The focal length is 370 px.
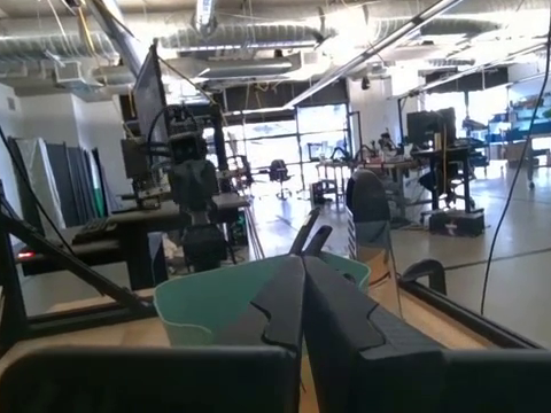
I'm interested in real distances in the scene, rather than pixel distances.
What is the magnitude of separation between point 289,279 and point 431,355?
0.163 ft

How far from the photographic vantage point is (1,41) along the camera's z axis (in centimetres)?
364.8

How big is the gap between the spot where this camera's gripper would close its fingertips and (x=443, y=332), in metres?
0.525

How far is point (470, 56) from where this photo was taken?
5330 mm

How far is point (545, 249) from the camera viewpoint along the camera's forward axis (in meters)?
3.224

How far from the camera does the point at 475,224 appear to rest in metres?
3.662

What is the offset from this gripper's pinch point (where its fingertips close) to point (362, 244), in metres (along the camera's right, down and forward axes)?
(0.124, 0.040, 0.462)

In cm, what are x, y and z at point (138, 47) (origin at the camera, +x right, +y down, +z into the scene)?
(-141.8, -164.3, 380.2)

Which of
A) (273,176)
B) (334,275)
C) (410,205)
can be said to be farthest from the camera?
(273,176)

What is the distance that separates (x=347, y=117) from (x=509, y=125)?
225.0cm

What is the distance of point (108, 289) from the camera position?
706mm

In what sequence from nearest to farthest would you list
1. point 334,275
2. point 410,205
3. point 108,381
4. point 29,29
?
point 108,381, point 334,275, point 29,29, point 410,205

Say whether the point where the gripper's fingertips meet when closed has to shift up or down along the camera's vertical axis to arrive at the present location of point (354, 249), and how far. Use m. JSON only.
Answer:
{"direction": "down", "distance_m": 0.048}

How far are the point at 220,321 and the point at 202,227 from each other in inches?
8.22

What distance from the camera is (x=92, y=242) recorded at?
45.72 inches

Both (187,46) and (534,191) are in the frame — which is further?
(534,191)

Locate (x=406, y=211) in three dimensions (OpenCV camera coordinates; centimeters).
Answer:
(160.7, 6.3, 455.6)

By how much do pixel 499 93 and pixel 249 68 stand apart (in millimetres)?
3587

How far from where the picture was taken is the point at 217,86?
5.406 meters

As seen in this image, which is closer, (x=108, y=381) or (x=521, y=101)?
(x=108, y=381)

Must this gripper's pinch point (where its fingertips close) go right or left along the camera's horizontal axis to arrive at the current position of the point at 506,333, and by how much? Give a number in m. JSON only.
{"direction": "right", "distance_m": 0.302}

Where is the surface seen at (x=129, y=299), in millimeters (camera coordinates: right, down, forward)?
(-285, 182, 714)

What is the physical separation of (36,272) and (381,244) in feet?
3.438

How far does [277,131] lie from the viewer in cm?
537.2

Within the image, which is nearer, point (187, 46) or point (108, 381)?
point (108, 381)

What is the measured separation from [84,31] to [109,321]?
384.5 centimetres

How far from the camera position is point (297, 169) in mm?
5402
